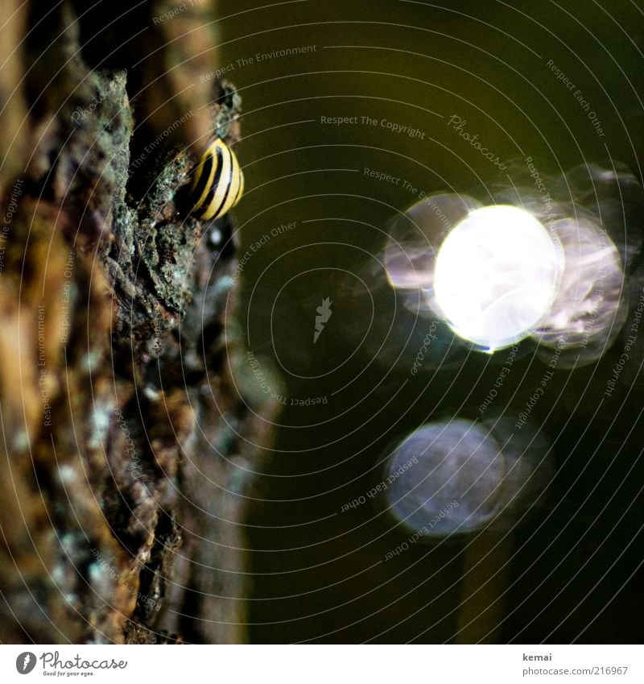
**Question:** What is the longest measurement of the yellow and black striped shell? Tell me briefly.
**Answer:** 1.8 cm or so.

